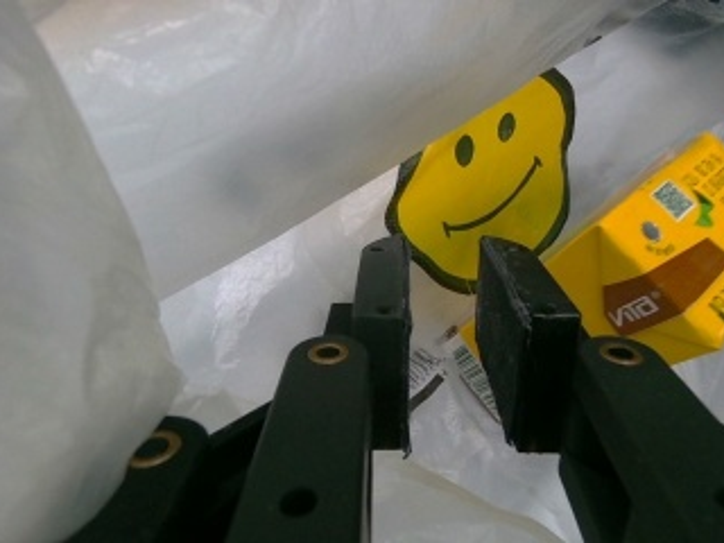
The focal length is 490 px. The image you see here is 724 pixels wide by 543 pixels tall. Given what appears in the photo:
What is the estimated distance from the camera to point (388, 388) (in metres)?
0.080

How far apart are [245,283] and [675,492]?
174 millimetres

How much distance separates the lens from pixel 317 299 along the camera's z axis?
7.98 inches

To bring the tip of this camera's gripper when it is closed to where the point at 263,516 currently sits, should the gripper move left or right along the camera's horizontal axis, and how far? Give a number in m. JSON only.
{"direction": "left", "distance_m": 0.027}

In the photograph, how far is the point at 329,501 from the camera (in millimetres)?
48

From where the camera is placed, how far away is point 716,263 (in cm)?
11.5

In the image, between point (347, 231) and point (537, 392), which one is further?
point (347, 231)

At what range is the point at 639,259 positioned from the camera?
112 mm

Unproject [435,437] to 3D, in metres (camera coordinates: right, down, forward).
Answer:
(0.029, 0.066, 0.192)

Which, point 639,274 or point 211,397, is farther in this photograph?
point 211,397

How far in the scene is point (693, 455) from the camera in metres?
0.050

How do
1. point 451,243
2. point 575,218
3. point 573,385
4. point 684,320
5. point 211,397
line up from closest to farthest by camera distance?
1. point 573,385
2. point 684,320
3. point 211,397
4. point 451,243
5. point 575,218

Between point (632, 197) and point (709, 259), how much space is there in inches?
0.93

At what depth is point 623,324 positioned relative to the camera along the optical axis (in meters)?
0.123

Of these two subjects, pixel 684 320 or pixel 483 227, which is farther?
pixel 483 227

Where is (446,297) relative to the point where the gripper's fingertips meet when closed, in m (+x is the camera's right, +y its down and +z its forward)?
(0.019, 0.005, 0.097)

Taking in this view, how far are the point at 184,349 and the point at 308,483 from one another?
14.8 centimetres

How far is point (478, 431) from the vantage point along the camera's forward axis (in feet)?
0.646

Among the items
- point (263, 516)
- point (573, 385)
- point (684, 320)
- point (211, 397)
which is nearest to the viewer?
point (263, 516)

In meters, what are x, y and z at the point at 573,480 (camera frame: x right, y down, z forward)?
(0.031, 0.031, 0.070)

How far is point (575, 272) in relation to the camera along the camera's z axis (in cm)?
12.5

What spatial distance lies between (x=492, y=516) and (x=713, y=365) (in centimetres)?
14.4

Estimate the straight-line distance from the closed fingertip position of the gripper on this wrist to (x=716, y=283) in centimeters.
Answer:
6.8

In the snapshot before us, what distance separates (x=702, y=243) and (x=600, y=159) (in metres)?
0.164

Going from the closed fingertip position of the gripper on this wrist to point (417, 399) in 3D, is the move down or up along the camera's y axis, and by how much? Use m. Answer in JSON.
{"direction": "down", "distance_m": 0.045}

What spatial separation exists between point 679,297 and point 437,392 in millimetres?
109

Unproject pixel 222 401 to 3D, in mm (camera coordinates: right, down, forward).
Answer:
(-50, 47, 179)
